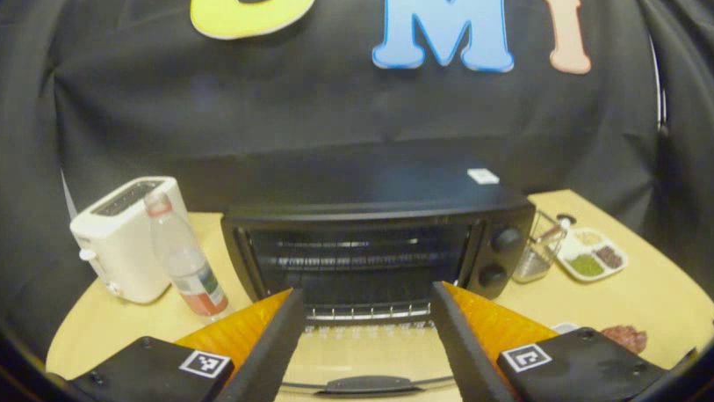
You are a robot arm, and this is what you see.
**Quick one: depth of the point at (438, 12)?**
The point at (438, 12) is at a depth of 46.7 cm.

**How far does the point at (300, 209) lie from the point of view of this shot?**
Along the camera's viewing axis, the point at (300, 209) is 28.6 cm out.

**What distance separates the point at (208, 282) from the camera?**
Looking through the camera, the point at (208, 282) is about 30.3 cm away.

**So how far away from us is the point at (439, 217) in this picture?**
The distance from the camera to the point at (439, 217) is 27.4 cm.

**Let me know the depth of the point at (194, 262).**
The point at (194, 262) has a depth from the camera of 28.4 cm.

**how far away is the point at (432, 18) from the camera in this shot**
From the viewpoint of this photo, the point at (432, 18) is 47.5 cm away.

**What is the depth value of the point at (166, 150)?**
Along the camera's viewing axis, the point at (166, 150) is 57.4 cm out.

